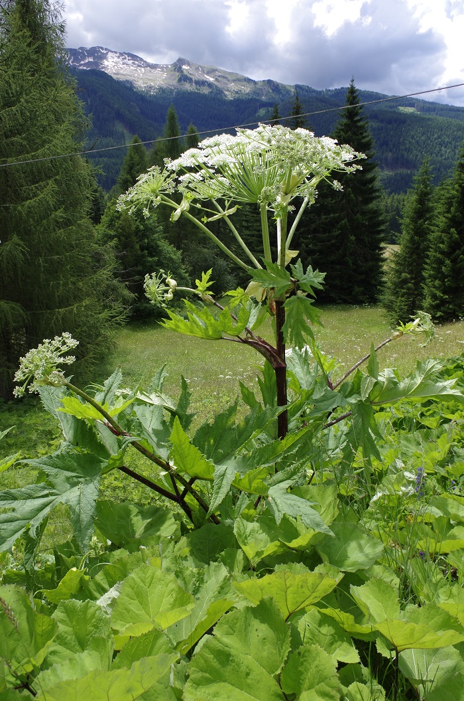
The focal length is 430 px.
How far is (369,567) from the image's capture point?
1066 mm

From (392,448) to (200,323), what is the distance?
128 cm

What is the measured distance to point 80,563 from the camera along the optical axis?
111 cm

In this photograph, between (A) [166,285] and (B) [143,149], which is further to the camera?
(B) [143,149]

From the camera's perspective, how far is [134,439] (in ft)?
3.72

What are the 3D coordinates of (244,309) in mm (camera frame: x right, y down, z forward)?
(38, -127, 1323)

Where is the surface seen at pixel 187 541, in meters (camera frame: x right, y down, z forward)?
(-0.12, 0.53, 1.19)

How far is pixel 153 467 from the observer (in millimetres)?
4879

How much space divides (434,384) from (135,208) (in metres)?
1.43

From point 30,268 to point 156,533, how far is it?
1243 centimetres

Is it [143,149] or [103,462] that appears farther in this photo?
[143,149]

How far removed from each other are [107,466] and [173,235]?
42405 mm

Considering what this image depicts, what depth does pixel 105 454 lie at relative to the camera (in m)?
1.20

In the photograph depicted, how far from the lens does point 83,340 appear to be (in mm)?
13250

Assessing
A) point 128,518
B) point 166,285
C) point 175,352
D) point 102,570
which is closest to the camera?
point 102,570

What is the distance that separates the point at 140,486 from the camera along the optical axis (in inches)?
179

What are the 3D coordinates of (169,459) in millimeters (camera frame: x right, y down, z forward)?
(-184, 321, 1266)

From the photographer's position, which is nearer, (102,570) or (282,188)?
(102,570)

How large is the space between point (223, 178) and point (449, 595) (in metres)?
1.41

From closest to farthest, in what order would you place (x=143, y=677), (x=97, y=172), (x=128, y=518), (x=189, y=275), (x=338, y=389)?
(x=143, y=677) → (x=128, y=518) → (x=338, y=389) → (x=97, y=172) → (x=189, y=275)

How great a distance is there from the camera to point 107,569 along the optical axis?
1000 millimetres

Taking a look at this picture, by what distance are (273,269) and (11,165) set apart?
1333 centimetres

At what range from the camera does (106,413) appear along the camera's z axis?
46.8 inches
